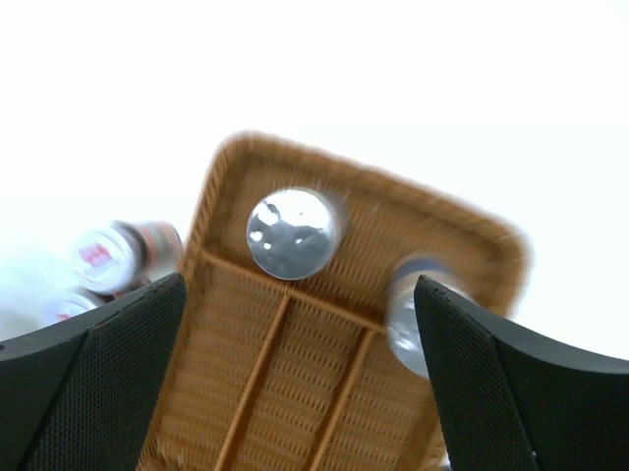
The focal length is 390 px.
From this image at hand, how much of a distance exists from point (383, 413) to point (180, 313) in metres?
0.335

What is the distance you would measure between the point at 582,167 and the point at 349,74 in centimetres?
25.1

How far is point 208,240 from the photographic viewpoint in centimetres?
37.7

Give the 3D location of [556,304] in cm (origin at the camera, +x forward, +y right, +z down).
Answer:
(39.2, 24.9, 6.5)

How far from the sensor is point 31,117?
441 millimetres

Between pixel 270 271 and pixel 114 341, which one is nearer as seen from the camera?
pixel 114 341

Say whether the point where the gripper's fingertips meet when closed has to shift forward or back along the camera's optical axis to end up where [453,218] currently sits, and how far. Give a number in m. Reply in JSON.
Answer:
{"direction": "forward", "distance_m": 0.191}

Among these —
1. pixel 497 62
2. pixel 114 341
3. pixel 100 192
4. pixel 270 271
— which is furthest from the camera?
pixel 100 192

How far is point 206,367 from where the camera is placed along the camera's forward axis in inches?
17.10

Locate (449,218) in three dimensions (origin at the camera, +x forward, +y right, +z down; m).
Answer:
(0.341, 0.120, -0.020)

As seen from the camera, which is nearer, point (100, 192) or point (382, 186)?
point (382, 186)

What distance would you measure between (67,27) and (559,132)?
54.0 cm

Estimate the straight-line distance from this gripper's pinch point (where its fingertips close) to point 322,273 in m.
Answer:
0.264

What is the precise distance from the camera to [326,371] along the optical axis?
419mm

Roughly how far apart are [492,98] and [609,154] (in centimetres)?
12.6

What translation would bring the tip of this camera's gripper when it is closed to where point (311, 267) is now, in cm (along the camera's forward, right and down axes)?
(11.2, 0.4, 0.1)

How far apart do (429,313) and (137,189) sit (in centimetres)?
39.5

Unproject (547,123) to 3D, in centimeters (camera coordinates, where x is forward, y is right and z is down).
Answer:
(37.8, 23.1, -11.7)

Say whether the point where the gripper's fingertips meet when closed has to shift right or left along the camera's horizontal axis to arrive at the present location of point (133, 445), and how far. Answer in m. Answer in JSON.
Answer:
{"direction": "left", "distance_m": 0.046}

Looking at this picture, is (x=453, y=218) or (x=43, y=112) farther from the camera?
(x=43, y=112)

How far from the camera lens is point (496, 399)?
0.270 feet

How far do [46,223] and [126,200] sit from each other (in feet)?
0.348

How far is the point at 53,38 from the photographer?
430mm

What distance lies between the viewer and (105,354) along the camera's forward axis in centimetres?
9.5

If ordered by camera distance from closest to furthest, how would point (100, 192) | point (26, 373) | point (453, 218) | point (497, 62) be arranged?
point (26, 373) < point (453, 218) < point (497, 62) < point (100, 192)

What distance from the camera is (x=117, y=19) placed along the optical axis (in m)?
0.420

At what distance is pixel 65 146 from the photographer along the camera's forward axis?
0.438 m
